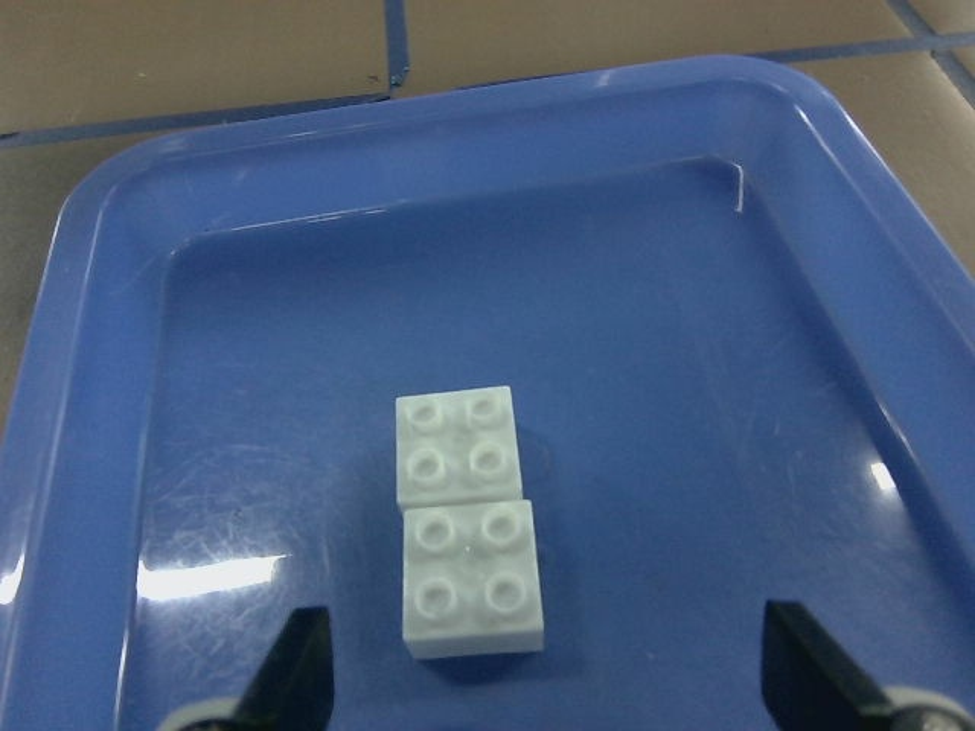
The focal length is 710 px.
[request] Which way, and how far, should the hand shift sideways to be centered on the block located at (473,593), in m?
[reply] Left 0.016 metres
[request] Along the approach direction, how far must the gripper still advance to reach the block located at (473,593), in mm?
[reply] 6 millimetres
